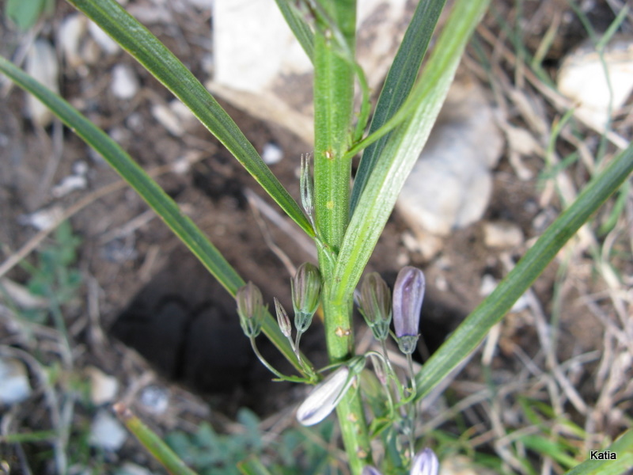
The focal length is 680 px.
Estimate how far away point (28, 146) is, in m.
0.260
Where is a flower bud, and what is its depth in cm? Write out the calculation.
Location: (407, 307)
Opposite edges: (405, 353), (410, 266)
Apparent size = √((410 - 405)² + (353 - 266)²) = 87 px
Physical size ≈ 1.8 cm
Depth = focal length · physical size / apparent size = 680 · 1.8 / 87 = 14.1 cm
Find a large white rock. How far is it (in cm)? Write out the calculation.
Location: (453, 165)
Opposite edges: (430, 232), (480, 88)
Apparent size = √((480 - 430)² + (232 - 88)²) = 152 px
Physical size ≈ 5.8 cm
Depth = focal length · physical size / apparent size = 680 · 5.8 / 152 = 25.9 cm
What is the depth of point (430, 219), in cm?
24.8
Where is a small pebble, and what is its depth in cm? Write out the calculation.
Location: (41, 218)
Opposite edges: (18, 222), (62, 212)
Apparent size = √((62 - 18)² + (222 - 212)²) = 45 px
Physical size ≈ 1.7 cm
Depth = focal length · physical size / apparent size = 680 · 1.7 / 45 = 25.7 cm
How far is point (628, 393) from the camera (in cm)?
24.9
